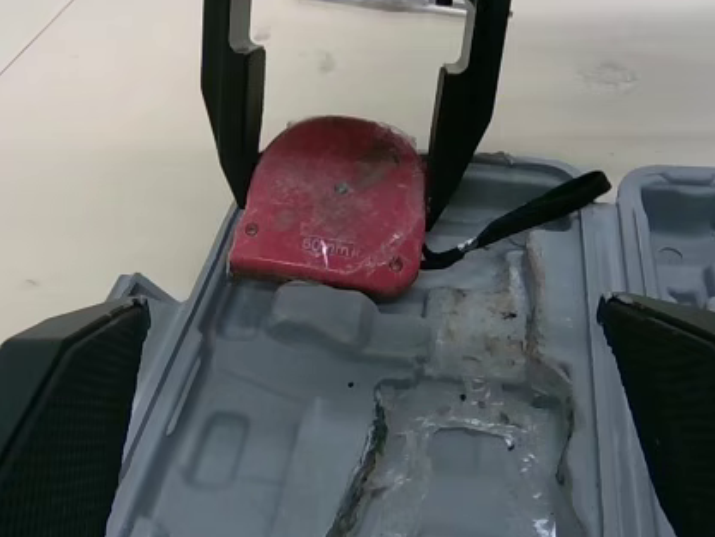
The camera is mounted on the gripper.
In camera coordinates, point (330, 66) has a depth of 13.8 in.
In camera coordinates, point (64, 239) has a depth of 11.0 in.
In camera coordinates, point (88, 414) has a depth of 3.0 in.
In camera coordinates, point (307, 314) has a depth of 8.1 in.
